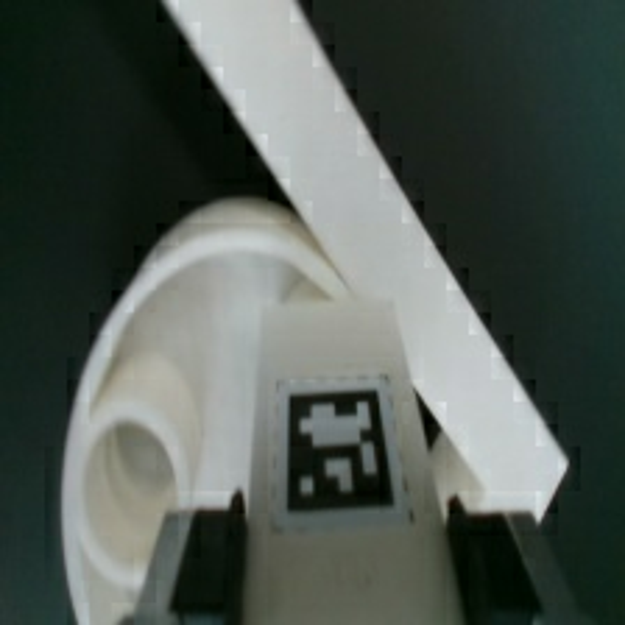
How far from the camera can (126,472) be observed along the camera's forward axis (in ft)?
0.48

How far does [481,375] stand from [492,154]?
4.5cm

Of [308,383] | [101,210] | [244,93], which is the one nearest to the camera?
[308,383]

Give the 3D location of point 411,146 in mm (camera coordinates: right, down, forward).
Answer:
(31, -30, 144)

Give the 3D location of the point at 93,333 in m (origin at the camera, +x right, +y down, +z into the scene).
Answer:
(-0.072, 0.005, 0.143)

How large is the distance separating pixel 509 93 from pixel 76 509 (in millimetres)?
151

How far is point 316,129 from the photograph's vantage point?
0.364 feet

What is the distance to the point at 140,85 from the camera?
13.2 cm

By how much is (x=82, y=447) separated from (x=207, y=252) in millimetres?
47

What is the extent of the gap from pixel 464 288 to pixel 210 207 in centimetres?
8.8

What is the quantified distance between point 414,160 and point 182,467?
91 mm

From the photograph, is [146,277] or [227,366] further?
[227,366]

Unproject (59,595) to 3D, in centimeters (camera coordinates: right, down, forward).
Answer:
(-9.2, 5.8, 15.7)

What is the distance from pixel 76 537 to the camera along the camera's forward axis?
129mm

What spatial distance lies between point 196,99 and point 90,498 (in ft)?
0.24

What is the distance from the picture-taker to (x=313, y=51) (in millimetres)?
107

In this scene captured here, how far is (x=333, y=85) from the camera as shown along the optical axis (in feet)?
0.36

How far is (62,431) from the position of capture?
5.80 inches

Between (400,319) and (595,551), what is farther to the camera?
(595,551)

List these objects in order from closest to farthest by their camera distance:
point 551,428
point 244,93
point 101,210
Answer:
point 244,93 < point 101,210 < point 551,428

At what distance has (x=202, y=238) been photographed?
0.12 metres

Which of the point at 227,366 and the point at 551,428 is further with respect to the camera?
the point at 551,428

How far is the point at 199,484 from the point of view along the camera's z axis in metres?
0.15
